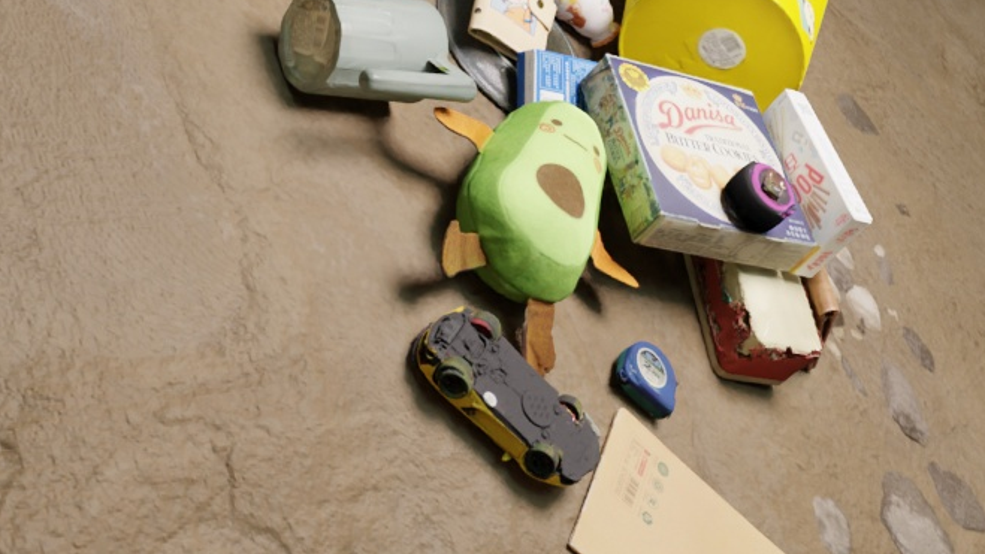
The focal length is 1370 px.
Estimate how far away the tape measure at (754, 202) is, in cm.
115.0
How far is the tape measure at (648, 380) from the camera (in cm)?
109.9
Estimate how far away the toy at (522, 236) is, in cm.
107.5
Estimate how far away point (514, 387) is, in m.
0.941
